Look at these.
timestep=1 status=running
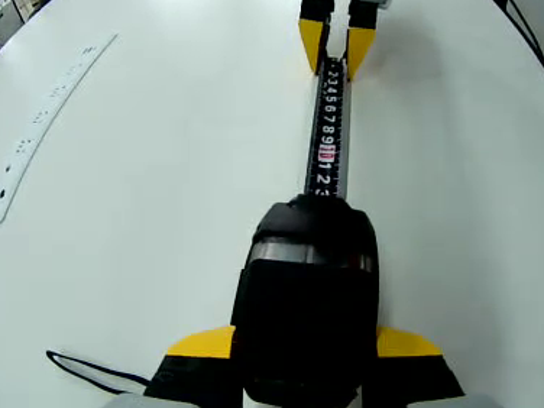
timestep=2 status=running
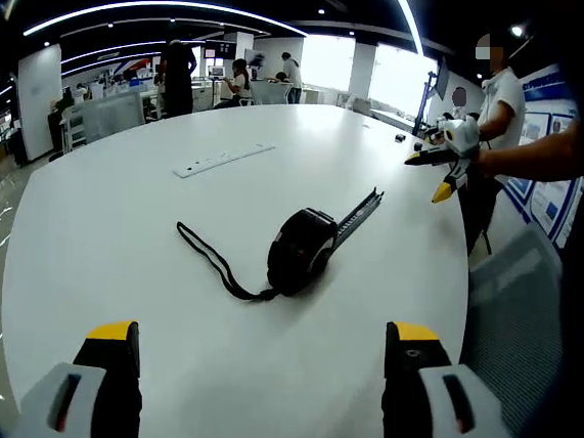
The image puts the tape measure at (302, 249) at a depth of 7.9 in.
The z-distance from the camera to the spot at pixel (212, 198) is 14.0 in.
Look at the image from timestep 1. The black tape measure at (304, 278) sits 3.2 in from the camera.
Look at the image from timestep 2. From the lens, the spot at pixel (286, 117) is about 40.4 in away.
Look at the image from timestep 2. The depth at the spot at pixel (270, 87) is 58.5 in.
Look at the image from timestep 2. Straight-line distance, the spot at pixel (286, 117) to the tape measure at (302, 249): 39.0 in.
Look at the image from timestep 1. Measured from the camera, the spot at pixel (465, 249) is 6.2 in away.
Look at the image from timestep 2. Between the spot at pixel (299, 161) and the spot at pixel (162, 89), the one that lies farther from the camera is the spot at pixel (162, 89).
